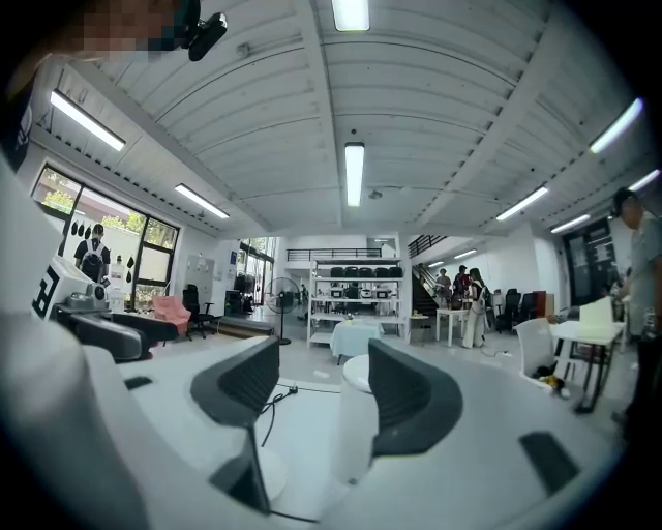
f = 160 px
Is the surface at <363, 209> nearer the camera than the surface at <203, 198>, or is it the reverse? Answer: The surface at <203, 198>
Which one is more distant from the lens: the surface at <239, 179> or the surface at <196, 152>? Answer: The surface at <239, 179>
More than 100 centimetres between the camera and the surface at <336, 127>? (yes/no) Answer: Yes
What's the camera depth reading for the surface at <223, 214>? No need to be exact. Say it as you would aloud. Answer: Two hundred sixty-four centimetres
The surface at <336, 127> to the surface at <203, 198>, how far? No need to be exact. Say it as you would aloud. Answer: Two hundred twenty-three centimetres
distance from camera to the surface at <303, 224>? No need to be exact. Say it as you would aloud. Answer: Three hundred eighty-nine centimetres
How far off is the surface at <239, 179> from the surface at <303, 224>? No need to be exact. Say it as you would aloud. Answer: One hundred ninety-five centimetres
